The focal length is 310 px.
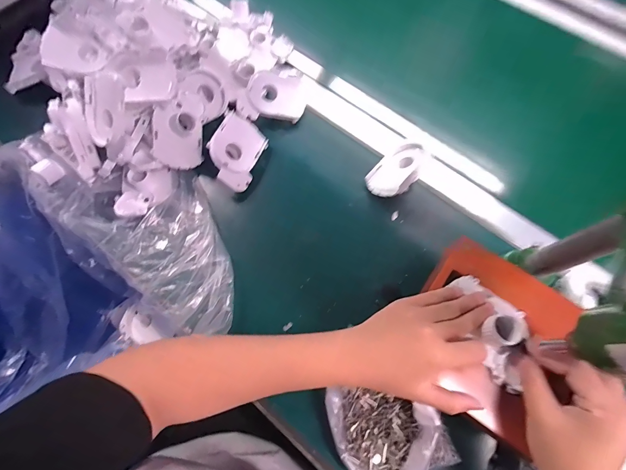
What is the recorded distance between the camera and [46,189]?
0.42 m

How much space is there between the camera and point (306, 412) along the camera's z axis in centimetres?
33.6

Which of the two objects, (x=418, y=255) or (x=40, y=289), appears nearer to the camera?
(x=418, y=255)

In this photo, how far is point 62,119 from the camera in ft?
1.18

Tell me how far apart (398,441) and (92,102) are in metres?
0.51

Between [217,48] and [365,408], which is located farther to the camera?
[217,48]

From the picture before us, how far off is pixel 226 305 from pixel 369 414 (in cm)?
19.0

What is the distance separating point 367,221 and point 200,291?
0.757 ft

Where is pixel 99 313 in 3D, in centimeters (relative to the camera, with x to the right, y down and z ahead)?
(-48.0, 17.5, 70.6)

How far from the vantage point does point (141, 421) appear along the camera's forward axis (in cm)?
26.7

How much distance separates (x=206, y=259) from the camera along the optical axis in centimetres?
39.3

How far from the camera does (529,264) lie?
0.34m

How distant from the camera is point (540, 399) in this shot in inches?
9.91

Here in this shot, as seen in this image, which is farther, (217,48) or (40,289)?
(40,289)

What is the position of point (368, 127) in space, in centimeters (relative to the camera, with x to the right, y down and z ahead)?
(8.2, -16.1, 46.9)

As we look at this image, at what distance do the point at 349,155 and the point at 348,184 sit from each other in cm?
4.5

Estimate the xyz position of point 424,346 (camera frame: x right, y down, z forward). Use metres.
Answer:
(0.092, 0.092, 0.261)

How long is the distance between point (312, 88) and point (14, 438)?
48.2cm

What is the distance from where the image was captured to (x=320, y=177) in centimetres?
44.9

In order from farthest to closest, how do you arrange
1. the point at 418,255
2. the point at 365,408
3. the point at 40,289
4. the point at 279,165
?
the point at 40,289 → the point at 279,165 → the point at 418,255 → the point at 365,408

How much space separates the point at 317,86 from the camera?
0.47 metres

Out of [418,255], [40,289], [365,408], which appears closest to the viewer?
[365,408]

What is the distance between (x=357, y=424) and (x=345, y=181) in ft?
0.97
